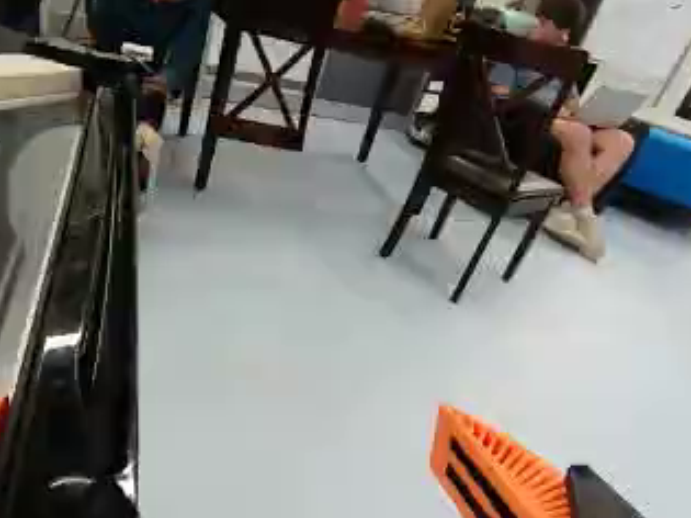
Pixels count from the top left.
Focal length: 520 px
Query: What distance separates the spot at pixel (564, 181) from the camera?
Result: 310 cm
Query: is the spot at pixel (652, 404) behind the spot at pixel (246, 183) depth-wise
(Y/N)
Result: N
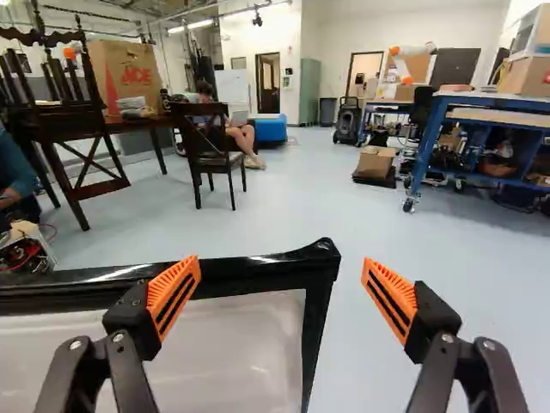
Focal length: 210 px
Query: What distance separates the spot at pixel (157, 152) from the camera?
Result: 268 cm
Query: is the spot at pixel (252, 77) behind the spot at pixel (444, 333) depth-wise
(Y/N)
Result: Y
